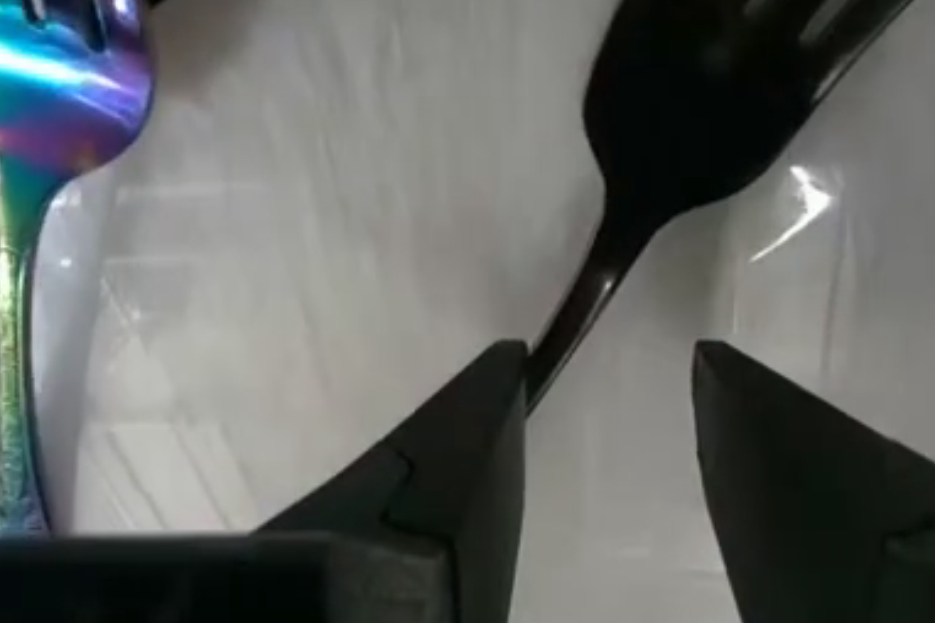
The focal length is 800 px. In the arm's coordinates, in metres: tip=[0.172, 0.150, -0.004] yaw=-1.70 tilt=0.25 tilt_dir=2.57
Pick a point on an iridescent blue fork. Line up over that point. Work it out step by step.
Iridescent blue fork: at (28, 104)
Where the gripper would land: (613, 359)
Gap right in the picture ~ -0.063 m
Gap up in the picture ~ 0.041 m
Picture right, in the arm's axes = (cos(yaw), sin(yaw)) = (cos(-1.70), sin(-1.70)) = (-0.129, -0.992)
Picture up, in the arm's axes = (-sin(yaw), cos(yaw)) = (0.992, -0.129)
Move = gap right * picture right + gap up * picture up = -0.063 * (-0.129, -0.992) + 0.041 * (0.992, -0.129) = (0.049, 0.057) m
Target = tip + move = (0.172, 0.150) + (0.049, 0.057) = (0.221, 0.207) m
Length of the move = sqrt(0.049**2 + 0.057**2) = 0.075 m
Lined up already (within 0.02 m)? 0.075 >= 0.02, so no
